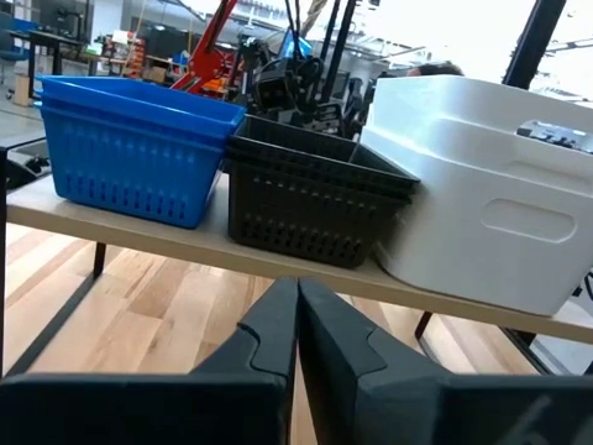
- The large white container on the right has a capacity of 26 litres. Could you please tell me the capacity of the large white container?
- 26 litres.
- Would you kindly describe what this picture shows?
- A gripper points toward a pale wooden surface holding plastic baskets and a large white container, with a workshop-like space containing robotic equipment behind.
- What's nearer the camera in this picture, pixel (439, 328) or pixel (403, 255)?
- pixel (403, 255)
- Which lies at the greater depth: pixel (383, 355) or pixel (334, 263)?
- pixel (334, 263)
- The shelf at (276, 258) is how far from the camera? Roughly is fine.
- 248mm
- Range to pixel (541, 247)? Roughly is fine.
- 252mm
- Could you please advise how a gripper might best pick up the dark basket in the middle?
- Grip its upper rim gently.
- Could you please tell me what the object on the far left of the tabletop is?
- It is a stack of blue plastic baskets with slotted sides.
